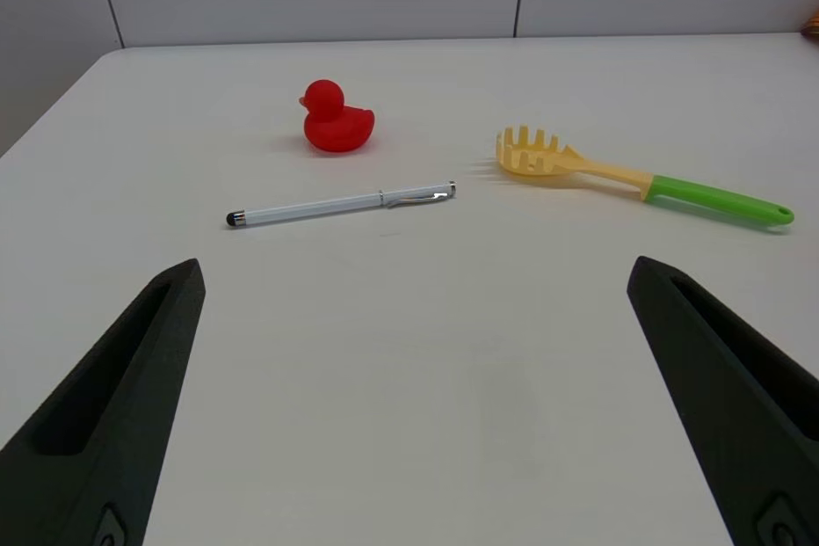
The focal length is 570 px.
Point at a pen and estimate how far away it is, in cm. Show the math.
Location: (340, 206)
Opposite edges: (226, 222), (456, 190)
Size in pixels = sqrt((456 - 226)^2 + (222 - 190)^2) = 232 px
Physical size ≈ 14.1 cm
Depth = focal length * physical size / size in pixels = 570 * 14.1 / 232 = 34.6 cm
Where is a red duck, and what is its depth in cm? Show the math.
Location: (335, 118)
Opposite edges: (301, 97), (362, 145)
Size in pixels = sqrt((362 - 301)^2 + (145 - 97)^2) = 78 px
Physical size ≈ 5.2 cm
Depth = focal length * physical size / size in pixels = 570 * 5.2 / 78 = 38.0 cm
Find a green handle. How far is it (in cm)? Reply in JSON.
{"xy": [710, 199], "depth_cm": 32.7}
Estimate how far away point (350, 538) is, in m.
0.193
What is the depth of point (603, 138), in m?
0.412
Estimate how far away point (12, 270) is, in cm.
30.8
